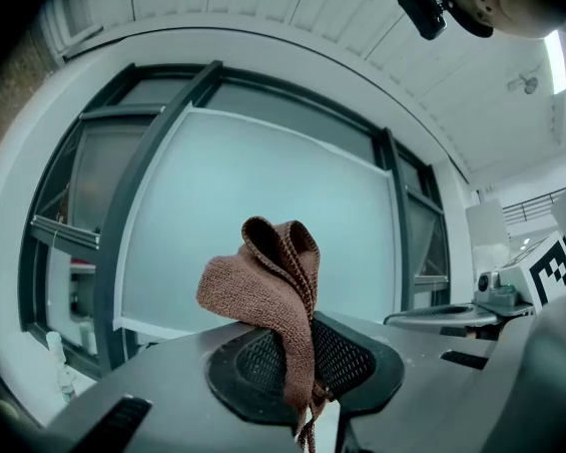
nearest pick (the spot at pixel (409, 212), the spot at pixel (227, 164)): spot at pixel (227, 164)
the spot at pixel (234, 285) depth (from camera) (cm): 8.1
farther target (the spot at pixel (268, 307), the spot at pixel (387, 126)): spot at pixel (387, 126)
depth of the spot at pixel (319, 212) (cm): 84.4
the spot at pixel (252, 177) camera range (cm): 78.6
